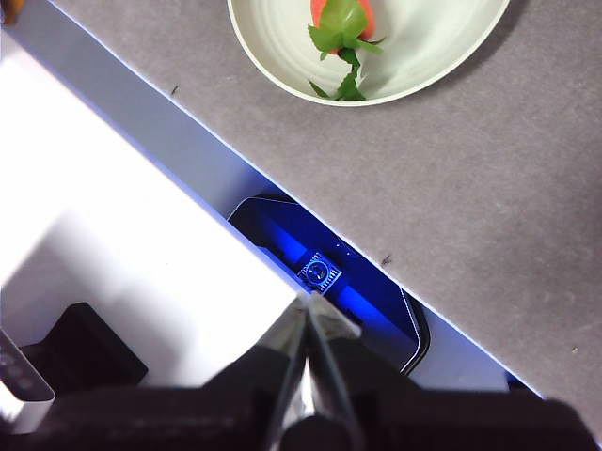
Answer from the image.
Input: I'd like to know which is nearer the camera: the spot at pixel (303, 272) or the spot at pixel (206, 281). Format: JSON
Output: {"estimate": "spot at pixel (206, 281)"}
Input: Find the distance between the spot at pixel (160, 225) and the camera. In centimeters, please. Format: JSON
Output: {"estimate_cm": 35.3}
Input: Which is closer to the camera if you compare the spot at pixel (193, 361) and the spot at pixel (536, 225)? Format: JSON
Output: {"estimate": "spot at pixel (536, 225)"}
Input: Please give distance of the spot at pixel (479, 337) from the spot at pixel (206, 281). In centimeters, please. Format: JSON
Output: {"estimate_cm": 20.5}
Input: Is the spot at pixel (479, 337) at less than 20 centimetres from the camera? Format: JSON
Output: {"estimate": false}
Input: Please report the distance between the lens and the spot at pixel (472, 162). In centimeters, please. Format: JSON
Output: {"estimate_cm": 28.5}
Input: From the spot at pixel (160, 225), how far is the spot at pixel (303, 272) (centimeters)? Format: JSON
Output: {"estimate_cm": 60.4}
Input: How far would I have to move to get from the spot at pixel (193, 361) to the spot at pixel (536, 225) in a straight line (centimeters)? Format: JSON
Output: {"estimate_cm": 27.3}
